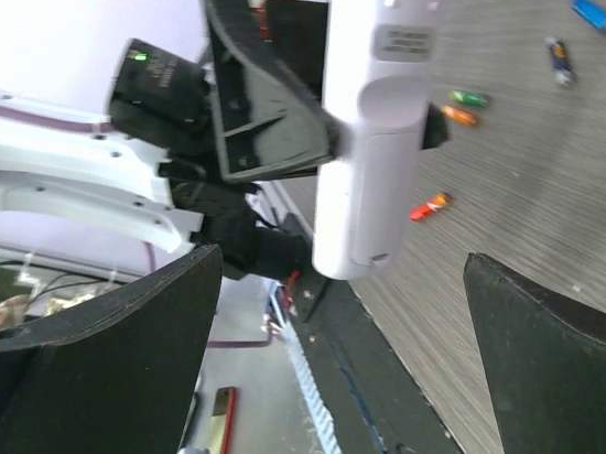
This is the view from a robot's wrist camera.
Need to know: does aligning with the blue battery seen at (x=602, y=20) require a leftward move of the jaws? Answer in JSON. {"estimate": false}
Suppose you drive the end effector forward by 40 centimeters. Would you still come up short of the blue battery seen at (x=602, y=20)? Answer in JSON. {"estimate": false}
